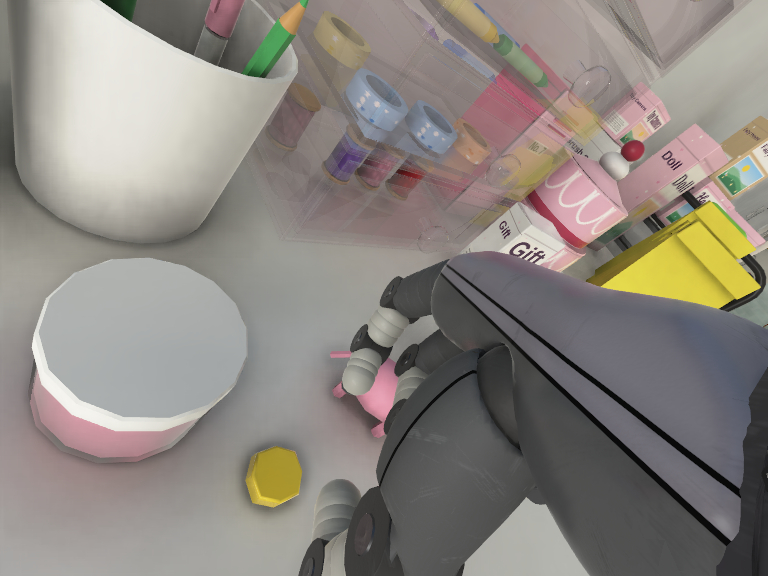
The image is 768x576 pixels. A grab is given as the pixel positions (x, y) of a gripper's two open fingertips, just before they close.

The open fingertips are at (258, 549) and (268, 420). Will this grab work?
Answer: Yes

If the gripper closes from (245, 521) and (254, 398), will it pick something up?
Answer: No

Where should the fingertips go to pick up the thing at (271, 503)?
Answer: [[260, 528], [277, 436]]

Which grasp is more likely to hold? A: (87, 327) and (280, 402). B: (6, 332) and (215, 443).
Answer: B

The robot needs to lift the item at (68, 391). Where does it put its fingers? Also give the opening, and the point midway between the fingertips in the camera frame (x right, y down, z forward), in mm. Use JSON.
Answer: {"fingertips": [[6, 326], [240, 399]], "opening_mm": 90, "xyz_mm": [-103, 33, 164]}

